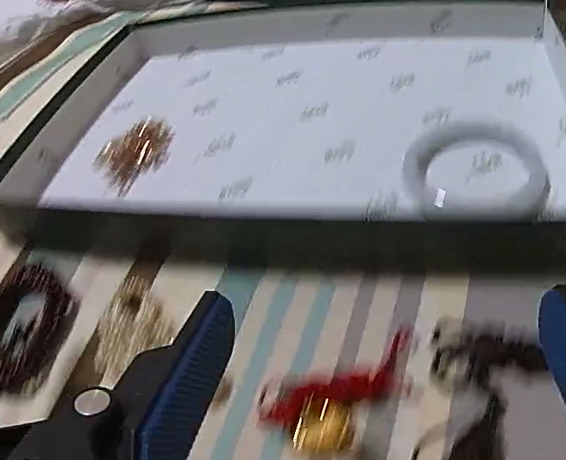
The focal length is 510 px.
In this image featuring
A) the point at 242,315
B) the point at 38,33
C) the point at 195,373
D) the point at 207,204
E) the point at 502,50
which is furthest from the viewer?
the point at 38,33

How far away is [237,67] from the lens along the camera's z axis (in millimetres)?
353

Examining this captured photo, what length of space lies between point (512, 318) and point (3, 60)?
1.958ft

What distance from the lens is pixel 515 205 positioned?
0.687ft

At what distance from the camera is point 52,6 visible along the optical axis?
1.884 ft

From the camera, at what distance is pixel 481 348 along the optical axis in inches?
6.58

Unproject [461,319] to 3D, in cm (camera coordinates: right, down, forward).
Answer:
(6.7, 3.5, 18.2)

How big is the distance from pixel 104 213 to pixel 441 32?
0.252 meters

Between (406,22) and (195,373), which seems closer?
(195,373)

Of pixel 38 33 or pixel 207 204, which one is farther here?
pixel 38 33

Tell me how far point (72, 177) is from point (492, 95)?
26.4cm

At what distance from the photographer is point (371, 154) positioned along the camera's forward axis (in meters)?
0.257

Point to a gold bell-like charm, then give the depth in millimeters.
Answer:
[330, 410], 165 millimeters

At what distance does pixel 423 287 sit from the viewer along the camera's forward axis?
0.644ft

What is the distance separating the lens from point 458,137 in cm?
24.7

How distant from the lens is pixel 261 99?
1.037 ft

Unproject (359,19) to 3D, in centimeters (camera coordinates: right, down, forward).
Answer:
(5.1, -14.8, 33.2)

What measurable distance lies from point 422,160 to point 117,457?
0.672ft
